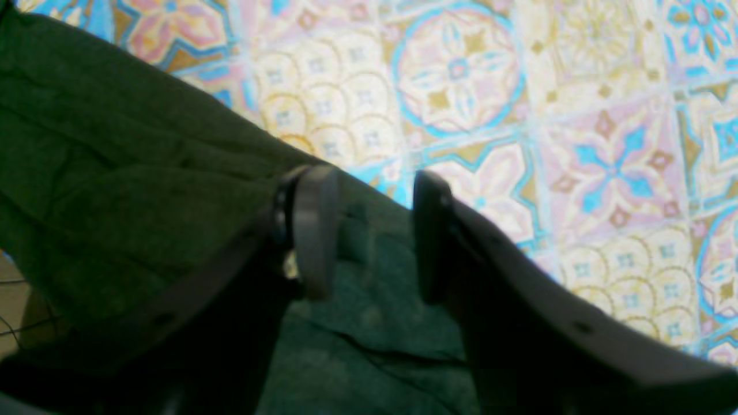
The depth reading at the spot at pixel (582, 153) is 205 mm.
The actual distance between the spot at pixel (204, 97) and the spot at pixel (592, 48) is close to 246 mm.
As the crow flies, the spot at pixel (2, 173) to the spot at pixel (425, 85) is 263 mm.
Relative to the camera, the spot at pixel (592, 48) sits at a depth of 200 mm.
